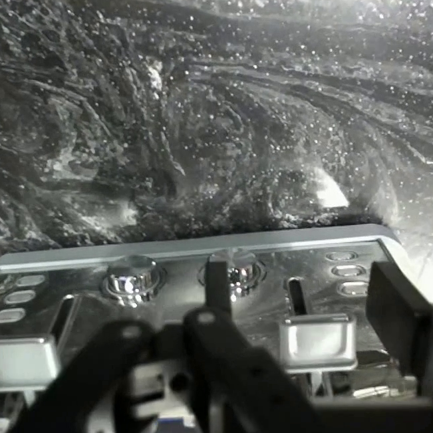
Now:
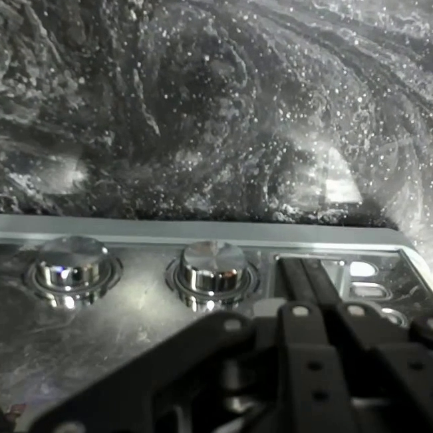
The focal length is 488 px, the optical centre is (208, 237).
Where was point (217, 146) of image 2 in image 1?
[228, 178]
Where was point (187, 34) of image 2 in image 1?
[195, 102]
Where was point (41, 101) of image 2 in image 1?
[99, 163]
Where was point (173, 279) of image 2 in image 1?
[204, 277]
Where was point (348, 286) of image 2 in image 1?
[333, 269]
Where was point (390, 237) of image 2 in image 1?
[371, 230]
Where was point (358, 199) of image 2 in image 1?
[344, 203]
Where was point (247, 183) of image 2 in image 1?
[255, 202]
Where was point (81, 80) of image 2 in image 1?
[125, 145]
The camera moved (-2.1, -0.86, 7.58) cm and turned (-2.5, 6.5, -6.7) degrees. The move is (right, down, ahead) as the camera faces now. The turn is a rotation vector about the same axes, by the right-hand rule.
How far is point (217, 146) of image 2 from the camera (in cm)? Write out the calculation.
In image 1: (228, 178)
Lens distortion: small
Without the rotation = (228, 178) rotated by (2.5, -6.5, 6.7) degrees = (181, 156)
Parallax in x = 181 - 217 = -36 px
Pixels from centre = 181 - 208 = -27 px
Depth = (focal length * move right - pixels from centre * move ahead) / parallax = (488 * (-2.1) - (-27) * 7.58) / (-36) = (-1024.8 - (-204.66)) / (-36) = -820.14 / (-36) = 22.8 cm
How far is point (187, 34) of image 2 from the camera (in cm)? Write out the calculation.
In image 1: (195, 102)
Lens distortion: small
Without the rotation = (195, 102) rotated by (2.5, -6.5, 6.7) degrees = (156, 74)
Parallax in y = 74 - 34 = 40 px
Pixels from centre = 74 - 237 = -163 px
Depth = (focal length * move down - pixels from centre * move ahead) / parallax = (488 * (-0.86) - (-163) * 7.58) / 40 = (-419.68 - (-1235.54)) / 40 = 815.86 / 40 = 20.4 cm
